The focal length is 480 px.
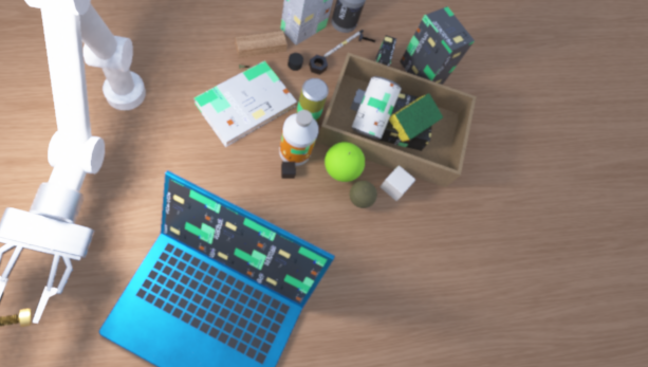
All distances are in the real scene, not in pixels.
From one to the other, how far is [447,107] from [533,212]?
29.6 centimetres

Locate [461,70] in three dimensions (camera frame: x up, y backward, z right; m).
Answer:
(0.279, -1.182, 0.336)

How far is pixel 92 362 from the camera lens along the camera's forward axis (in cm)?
81.9

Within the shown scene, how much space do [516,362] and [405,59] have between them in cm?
68.3

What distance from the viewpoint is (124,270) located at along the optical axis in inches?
34.69

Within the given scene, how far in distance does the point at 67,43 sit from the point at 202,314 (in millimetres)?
511

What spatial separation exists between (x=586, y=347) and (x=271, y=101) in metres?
0.806

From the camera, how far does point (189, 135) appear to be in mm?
1000

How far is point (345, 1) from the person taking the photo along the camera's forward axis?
42.25 inches

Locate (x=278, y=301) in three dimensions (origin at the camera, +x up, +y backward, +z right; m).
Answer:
(-0.221, -0.898, -0.086)

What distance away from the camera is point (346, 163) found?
3.142ft

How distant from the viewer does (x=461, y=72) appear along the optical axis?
118.0 cm

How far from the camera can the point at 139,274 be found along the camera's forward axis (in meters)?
0.872

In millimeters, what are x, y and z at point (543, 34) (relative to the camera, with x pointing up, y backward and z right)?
(391, -1269, 574)

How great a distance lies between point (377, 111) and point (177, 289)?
528 millimetres

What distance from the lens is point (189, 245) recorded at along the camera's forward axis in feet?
2.941

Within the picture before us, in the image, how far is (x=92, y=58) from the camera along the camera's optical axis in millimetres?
842
